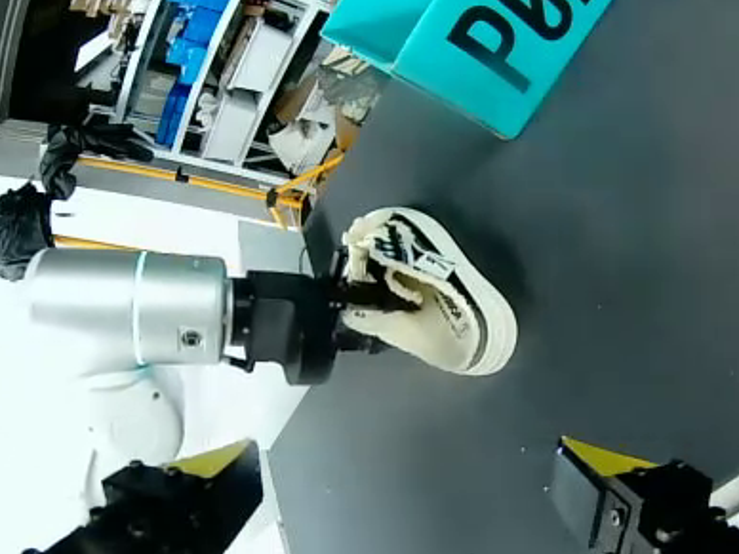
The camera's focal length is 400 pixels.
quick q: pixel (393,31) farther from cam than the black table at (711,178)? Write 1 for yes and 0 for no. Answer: 1
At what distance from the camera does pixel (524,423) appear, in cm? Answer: 30.6
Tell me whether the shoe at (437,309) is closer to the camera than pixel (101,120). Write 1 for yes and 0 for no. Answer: 1
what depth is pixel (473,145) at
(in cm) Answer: 42.2
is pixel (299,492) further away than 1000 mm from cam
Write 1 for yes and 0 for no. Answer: 0
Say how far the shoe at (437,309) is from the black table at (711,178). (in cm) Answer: 27.3
